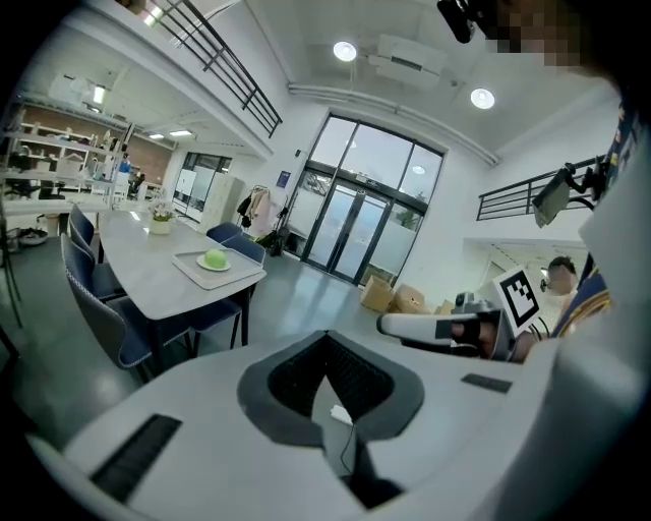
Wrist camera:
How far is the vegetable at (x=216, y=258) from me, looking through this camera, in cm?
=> 58.9cm
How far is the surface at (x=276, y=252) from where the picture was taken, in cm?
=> 385.0cm
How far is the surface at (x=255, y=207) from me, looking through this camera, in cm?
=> 351.5cm
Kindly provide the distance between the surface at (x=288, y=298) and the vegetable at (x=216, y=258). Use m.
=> 1.740m
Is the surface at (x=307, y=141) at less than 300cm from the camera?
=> no
